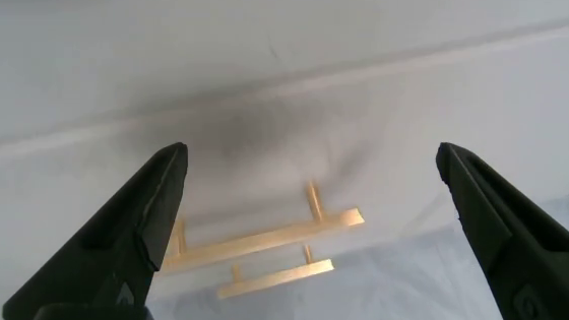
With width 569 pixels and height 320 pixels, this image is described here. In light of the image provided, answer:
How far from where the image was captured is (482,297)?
61.2 cm

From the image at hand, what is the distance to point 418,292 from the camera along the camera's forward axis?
2.026ft

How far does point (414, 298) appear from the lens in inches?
24.31

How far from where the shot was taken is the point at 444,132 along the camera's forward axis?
220mm

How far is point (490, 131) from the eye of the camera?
23.4 centimetres

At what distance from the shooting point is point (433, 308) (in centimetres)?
61.5

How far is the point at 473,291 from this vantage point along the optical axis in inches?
24.49
